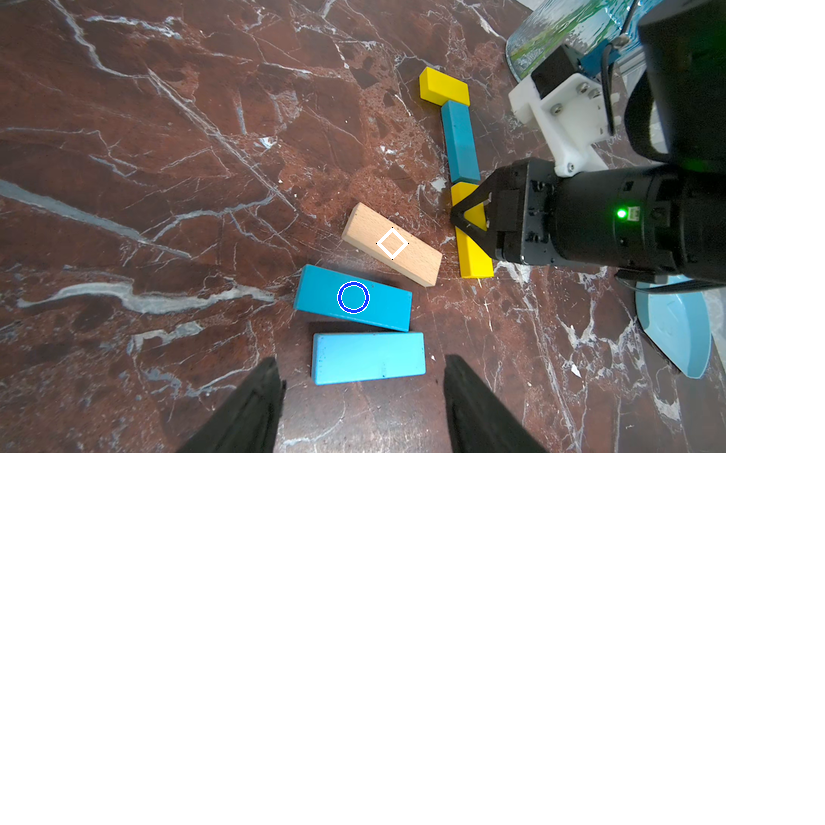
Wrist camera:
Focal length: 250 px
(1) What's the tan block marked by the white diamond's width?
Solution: ~3.3 centimeters
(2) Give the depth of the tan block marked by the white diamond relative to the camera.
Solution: ~21.3 centimeters
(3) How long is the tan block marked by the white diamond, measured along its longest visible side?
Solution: ~9.2 centimeters
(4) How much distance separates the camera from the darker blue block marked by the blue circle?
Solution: ~18.8 centimeters
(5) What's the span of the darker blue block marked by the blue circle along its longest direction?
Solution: ~9.0 centimeters
